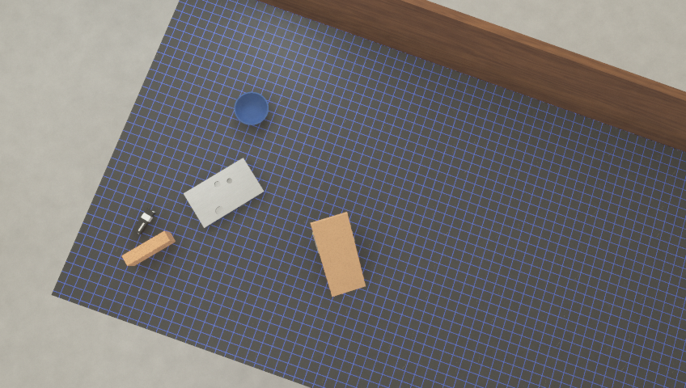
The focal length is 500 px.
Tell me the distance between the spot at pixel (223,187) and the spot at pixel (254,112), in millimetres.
192

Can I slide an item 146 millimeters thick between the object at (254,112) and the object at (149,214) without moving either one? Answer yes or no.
yes

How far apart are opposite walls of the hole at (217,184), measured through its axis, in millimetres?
14

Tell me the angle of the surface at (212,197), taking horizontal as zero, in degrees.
0

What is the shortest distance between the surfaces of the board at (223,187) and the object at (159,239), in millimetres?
70

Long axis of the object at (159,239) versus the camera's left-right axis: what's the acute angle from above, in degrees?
32

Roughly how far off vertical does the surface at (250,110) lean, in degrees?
90

